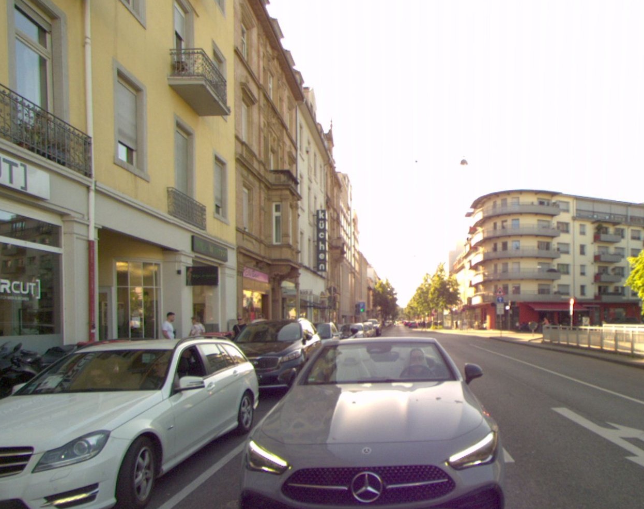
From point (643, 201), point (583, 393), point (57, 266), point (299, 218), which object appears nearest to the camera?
point (583, 393)

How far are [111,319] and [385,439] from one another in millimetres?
13120

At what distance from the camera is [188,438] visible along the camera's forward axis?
5.00 metres

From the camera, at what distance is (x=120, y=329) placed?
1646 centimetres

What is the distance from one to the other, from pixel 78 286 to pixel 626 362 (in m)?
16.3

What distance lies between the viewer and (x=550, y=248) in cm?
5913

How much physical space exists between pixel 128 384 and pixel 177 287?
881 centimetres

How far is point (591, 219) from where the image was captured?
199 feet

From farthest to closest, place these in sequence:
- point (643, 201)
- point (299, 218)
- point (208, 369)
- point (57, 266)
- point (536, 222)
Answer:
point (643, 201) → point (536, 222) → point (299, 218) → point (57, 266) → point (208, 369)

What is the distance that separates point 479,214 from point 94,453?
63.7 meters

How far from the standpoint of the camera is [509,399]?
28.8 ft

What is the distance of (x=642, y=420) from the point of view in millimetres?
6472

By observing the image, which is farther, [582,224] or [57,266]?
[582,224]

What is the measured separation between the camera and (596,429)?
6.04 meters

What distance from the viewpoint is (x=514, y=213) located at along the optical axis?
59.0 meters

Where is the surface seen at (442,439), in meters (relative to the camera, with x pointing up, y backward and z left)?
(-1.26, -3.01, -0.83)

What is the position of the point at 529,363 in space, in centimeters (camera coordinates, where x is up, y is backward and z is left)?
(-389, -1577, -756)

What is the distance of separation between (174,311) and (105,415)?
36.2 feet

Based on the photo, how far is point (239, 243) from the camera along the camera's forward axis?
67.9ft

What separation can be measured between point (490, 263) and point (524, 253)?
539 centimetres

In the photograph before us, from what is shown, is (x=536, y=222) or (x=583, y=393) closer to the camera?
(x=583, y=393)

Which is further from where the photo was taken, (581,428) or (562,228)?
(562,228)

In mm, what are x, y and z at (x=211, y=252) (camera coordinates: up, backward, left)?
(-47, -17528, 3657)
